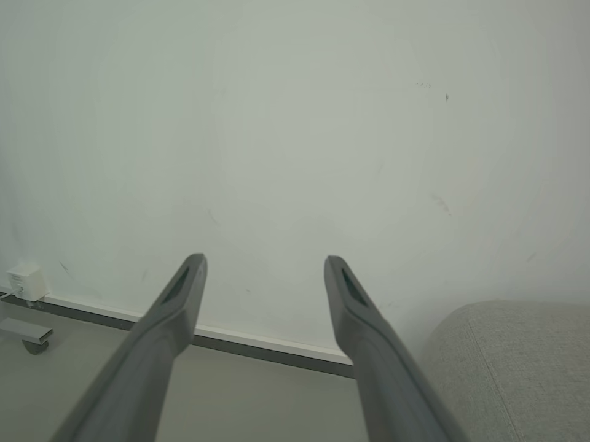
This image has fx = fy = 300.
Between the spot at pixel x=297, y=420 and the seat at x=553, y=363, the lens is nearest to the seat at x=553, y=363.
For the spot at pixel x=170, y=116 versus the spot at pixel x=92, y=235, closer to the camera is the spot at pixel x=170, y=116.
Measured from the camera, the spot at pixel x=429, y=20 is 43.9 centimeters away.
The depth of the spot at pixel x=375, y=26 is 45.3 centimeters.
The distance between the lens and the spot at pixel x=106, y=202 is 65.5 centimeters.
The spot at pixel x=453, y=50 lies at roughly 44.5 centimeters from the camera.
